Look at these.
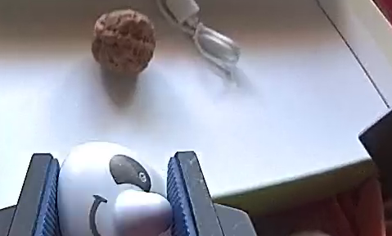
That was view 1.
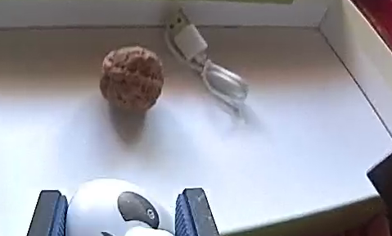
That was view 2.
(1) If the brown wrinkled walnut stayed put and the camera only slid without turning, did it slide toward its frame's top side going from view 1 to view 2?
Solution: yes
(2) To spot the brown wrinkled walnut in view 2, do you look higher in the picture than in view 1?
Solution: no
